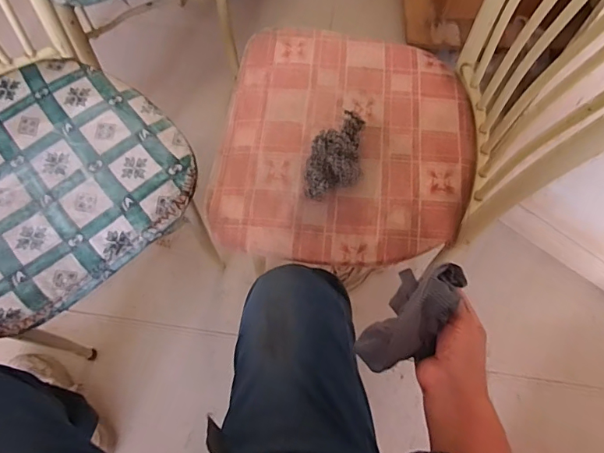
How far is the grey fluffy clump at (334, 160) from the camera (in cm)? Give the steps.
Endpoints: (356, 113), (308, 197)
True size ≈ 12.9 cm
Size in the image = √((356 - 308)² + (197 - 113)²) = 97 px
Focal length ≈ 470 px
Distance = focal length × true size / size in the image = 470 × 12.9 / 97 = 62.5 cm
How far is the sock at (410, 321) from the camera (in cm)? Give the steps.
Endpoints: (447, 262), (377, 373)
True size ≈ 13.1 cm
Size in the image = √((447 - 377)² + (373 - 262)²) = 131 px
Distance = focal length × true size / size in the image = 470 × 13.1 / 131 = 47.0 cm
